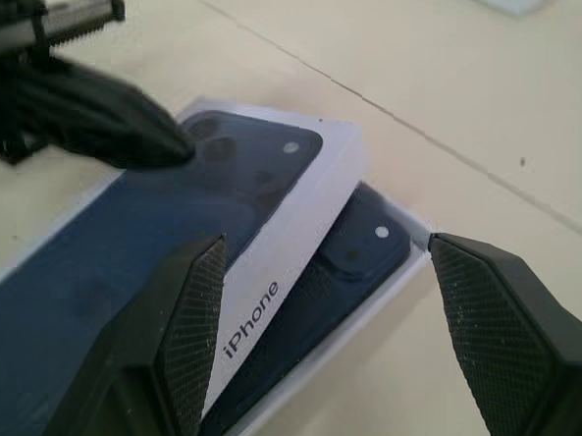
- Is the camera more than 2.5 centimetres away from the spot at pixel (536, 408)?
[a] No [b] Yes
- b
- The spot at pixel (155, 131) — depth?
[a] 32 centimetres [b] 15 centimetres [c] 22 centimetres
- b
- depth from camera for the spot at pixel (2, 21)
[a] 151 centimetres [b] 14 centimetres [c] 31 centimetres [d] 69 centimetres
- b
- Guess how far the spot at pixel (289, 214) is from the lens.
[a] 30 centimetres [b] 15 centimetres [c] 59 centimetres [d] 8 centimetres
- b
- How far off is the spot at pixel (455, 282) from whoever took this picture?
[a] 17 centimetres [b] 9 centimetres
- b
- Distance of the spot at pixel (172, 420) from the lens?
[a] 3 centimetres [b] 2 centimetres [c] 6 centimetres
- c
